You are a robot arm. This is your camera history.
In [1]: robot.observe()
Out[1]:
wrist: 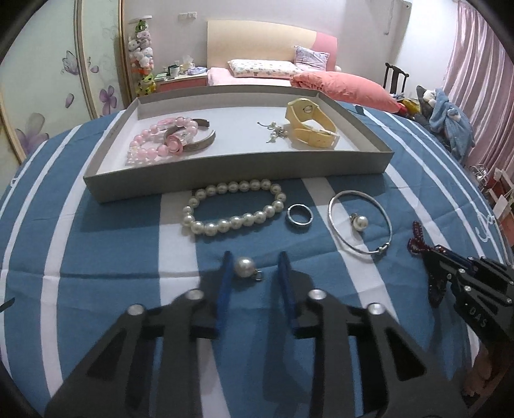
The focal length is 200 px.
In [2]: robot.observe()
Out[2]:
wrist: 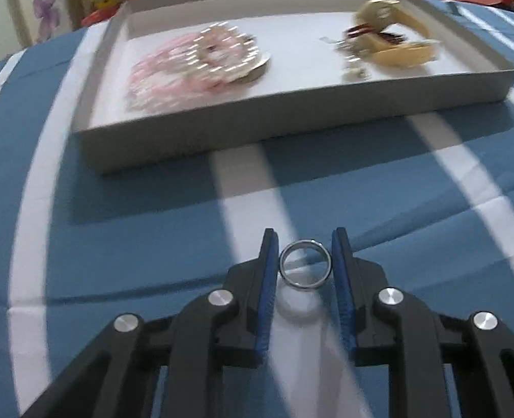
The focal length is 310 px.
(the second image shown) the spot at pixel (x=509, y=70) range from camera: 16.8 cm
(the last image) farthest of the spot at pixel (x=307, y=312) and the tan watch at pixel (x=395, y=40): the tan watch at pixel (x=395, y=40)
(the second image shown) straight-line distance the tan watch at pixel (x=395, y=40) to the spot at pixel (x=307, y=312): 22.5 cm
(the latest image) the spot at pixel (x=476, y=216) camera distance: 14.3 cm
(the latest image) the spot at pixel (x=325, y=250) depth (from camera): 13.3 cm
